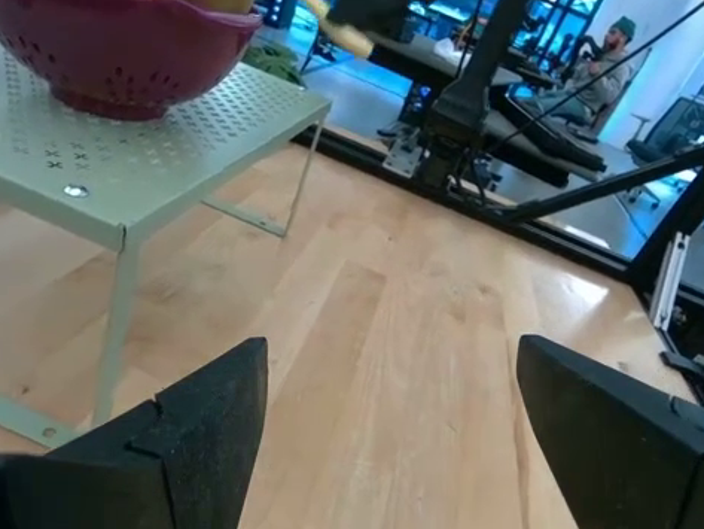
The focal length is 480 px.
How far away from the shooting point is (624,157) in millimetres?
4846

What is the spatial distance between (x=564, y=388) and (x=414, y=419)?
0.30 metres

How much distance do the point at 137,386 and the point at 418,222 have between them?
0.47 meters

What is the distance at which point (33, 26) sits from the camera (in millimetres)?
205

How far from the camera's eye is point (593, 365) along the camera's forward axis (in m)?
0.09

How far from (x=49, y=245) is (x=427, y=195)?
547mm

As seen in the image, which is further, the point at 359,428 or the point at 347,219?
the point at 347,219

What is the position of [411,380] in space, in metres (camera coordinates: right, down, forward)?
(0.050, 0.098, 0.406)

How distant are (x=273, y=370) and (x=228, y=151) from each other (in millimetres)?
167

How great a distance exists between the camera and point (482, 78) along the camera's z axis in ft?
2.30

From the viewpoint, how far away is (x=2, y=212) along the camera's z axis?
401 mm

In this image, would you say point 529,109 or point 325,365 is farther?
point 529,109

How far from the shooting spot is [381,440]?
341 millimetres

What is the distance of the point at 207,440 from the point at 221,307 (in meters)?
0.34

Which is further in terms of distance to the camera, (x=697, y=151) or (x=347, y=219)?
(x=697, y=151)

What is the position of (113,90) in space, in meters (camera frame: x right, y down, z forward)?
(-0.117, -0.085, 0.233)

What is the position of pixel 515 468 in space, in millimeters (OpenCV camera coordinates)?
(124, 154, 362)

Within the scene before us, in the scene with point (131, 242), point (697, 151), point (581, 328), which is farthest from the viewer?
point (697, 151)

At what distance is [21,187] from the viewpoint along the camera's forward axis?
0.609 feet

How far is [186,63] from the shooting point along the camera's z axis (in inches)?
9.02

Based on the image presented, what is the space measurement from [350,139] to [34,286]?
60.0 cm

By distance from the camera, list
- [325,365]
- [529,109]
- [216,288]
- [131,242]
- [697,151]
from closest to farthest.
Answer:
1. [131,242]
2. [325,365]
3. [216,288]
4. [697,151]
5. [529,109]

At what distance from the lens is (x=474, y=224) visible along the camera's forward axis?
0.76 meters
